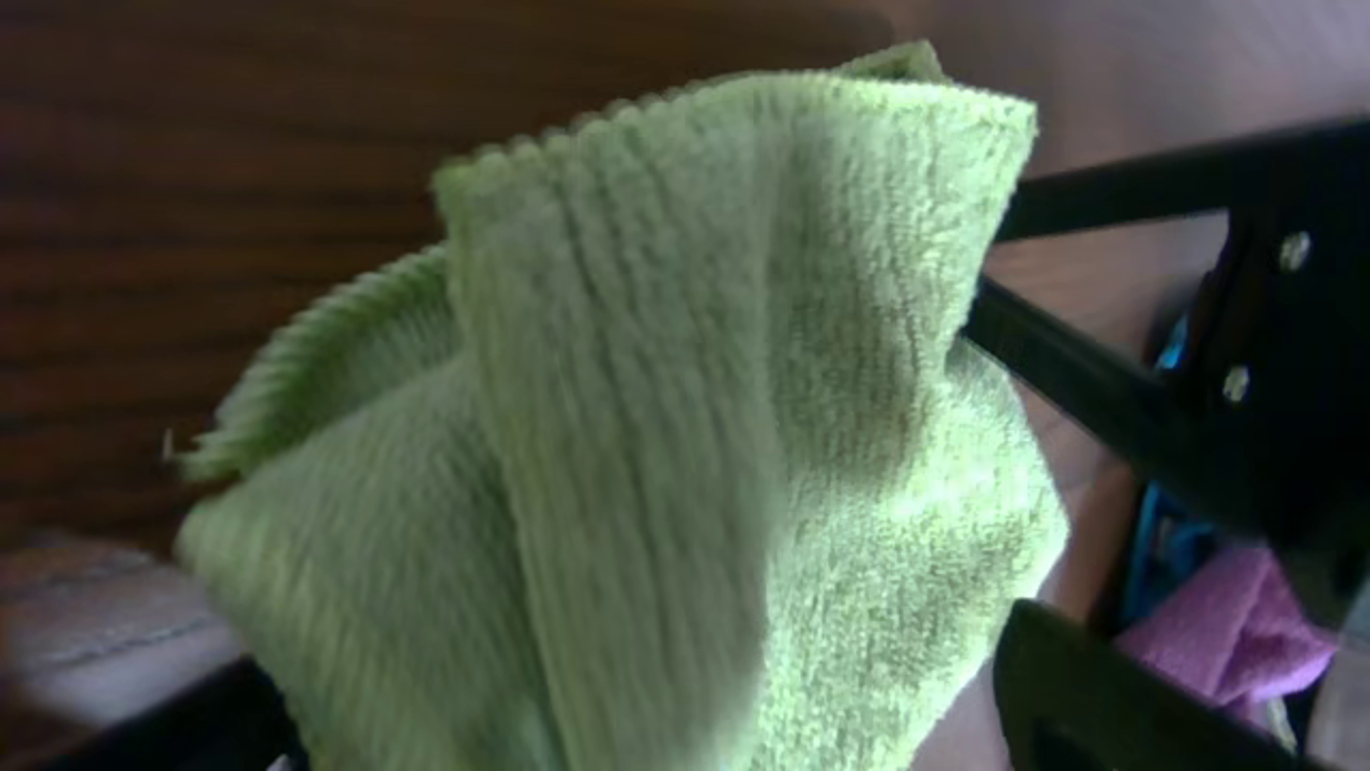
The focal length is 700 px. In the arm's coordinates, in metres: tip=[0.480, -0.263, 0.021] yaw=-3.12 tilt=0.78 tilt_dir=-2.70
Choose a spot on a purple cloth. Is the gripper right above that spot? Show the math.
Purple cloth: at (1229, 641)
Where the gripper would land: (562, 563)
Gap right in the picture ≈ 0.277 m
Gap up in the picture ≈ -0.096 m
Picture right, in the arm's axes = (cos(yaw), sin(yaw)) = (cos(-3.12), sin(-3.12)) = (-1.000, -0.022)
Picture up, in the arm's axes = (-sin(yaw), cos(yaw)) = (0.022, -1.000)
Move = gap right · picture right + gap up · picture up = 0.277 · (-1.000, -0.022) + (-0.096) · (0.022, -1.000) = (-0.279, 0.090) m
Goal = tip + move = (0.480, -0.263) + (-0.279, 0.090) = (0.201, -0.173) m
Length of the move = √((-0.279)² + 0.090²) = 0.293 m
Lined up (within 0.02 m)? 0.293 ≥ 0.02, so no
